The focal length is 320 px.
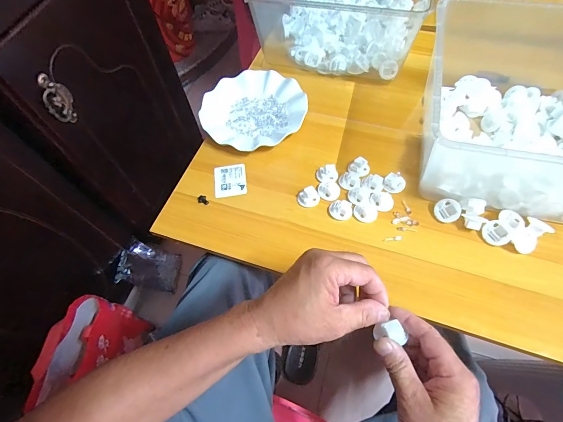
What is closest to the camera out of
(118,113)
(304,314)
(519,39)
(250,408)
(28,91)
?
(304,314)

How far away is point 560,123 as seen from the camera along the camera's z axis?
0.49 metres

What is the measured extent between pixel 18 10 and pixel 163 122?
378 millimetres

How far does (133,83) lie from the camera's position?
69.5 centimetres

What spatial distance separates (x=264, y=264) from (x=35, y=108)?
16.79 inches

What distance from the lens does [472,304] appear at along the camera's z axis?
0.40 meters

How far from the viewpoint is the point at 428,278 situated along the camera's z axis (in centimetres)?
41.3

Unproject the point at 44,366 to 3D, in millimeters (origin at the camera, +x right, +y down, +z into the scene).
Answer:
(-469, 307, 630)

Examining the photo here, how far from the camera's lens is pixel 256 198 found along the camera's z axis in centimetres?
48.8

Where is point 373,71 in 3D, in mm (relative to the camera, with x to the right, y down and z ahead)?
(169, -255, 582)

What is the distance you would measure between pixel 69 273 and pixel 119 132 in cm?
31.1

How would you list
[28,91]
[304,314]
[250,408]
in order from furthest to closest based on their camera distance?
1. [28,91]
2. [250,408]
3. [304,314]

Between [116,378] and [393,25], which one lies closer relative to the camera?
[116,378]

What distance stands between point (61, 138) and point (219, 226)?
1.166 feet

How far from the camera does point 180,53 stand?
130.9cm

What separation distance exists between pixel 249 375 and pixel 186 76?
4.135 feet

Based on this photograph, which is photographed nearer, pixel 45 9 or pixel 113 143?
pixel 45 9

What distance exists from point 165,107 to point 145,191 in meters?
0.22

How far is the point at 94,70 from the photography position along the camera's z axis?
0.59 meters

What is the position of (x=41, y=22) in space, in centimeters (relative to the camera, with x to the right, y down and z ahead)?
(-36.4, -28.6, 48.2)

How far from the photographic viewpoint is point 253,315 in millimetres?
285

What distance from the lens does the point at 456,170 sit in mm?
415

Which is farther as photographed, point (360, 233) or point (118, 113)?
point (118, 113)
